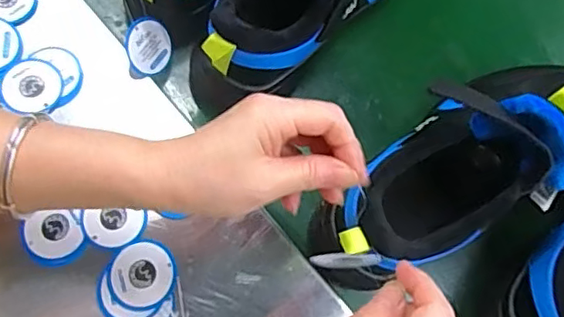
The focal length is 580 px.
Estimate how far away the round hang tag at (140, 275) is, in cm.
42.8
